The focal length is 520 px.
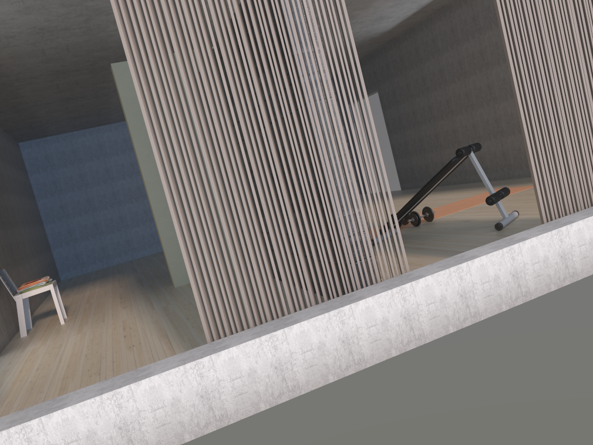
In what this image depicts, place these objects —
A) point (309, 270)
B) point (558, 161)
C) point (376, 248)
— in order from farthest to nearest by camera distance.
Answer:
1. point (309, 270)
2. point (558, 161)
3. point (376, 248)

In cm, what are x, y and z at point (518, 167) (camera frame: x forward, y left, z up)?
(747, -319, 80)

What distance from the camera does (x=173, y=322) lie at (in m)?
4.14

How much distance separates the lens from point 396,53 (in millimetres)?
9459

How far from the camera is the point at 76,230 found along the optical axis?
1030cm

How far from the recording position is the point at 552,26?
304 centimetres

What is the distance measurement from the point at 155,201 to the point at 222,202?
3.50 m

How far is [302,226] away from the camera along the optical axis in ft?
8.33

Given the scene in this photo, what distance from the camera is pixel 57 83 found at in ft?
21.9

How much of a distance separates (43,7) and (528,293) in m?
4.30

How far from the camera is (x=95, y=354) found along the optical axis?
375 cm

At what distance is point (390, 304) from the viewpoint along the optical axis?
245 centimetres

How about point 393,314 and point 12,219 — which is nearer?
point 393,314

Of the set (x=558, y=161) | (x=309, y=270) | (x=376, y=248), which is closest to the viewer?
(x=376, y=248)

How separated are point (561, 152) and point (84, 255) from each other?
935 centimetres

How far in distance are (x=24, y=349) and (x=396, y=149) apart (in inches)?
302

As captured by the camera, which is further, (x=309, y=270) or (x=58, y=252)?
(x=58, y=252)

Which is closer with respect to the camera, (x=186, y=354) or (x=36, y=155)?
(x=186, y=354)

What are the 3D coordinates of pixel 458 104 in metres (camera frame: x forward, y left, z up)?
(8.29, -2.58, 1.87)

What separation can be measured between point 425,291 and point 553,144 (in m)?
1.29

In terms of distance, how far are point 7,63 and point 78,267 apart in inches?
222

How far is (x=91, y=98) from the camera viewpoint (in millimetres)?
7932

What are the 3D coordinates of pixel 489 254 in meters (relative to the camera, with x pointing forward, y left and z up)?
(2.64, -0.98, -0.16)
